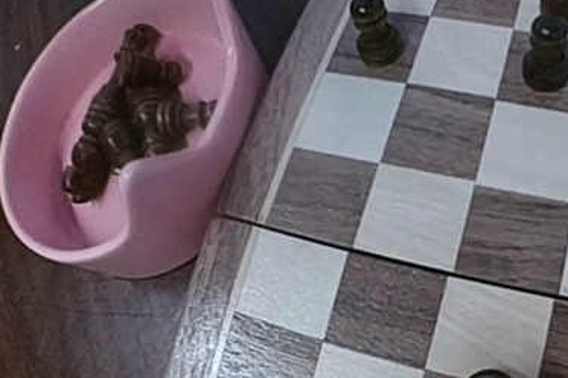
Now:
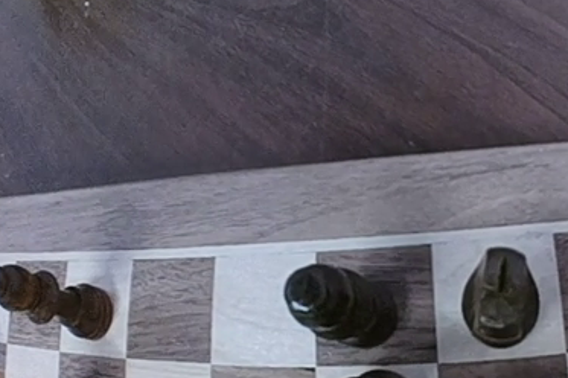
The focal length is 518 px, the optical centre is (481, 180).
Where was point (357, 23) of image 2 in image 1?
out of view
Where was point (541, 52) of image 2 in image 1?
out of view
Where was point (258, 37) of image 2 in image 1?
out of view
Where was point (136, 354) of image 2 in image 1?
out of view
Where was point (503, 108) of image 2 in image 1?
out of view
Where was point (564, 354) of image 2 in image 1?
out of view
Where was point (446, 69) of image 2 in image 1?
out of view
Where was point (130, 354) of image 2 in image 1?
out of view
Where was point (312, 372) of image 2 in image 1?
out of view
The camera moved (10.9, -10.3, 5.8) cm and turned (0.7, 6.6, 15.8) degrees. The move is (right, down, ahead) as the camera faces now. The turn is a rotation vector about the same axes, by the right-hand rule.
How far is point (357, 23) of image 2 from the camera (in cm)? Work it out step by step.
In image 1: out of view, so can't triangulate
Depth by eye ≈ 18.7 cm
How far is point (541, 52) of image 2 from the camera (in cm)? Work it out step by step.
In image 1: out of view, so can't triangulate
Depth by eye ≈ 17.8 cm
